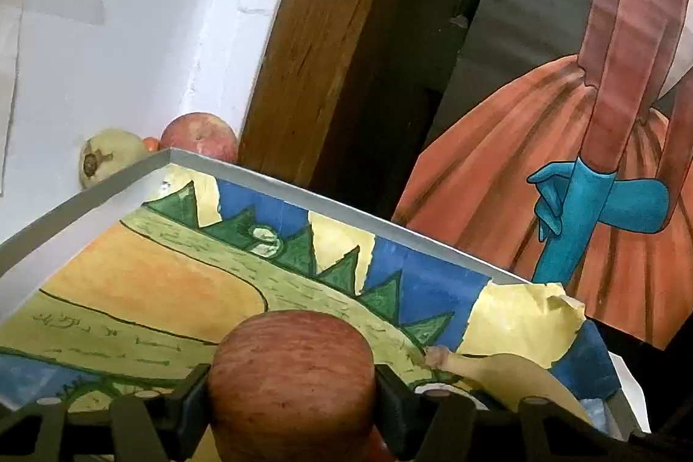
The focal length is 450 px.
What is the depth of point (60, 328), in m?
0.20
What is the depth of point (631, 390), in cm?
30.8
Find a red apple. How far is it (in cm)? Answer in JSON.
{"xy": [198, 132], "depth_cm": 34.8}
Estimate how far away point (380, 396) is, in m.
0.13
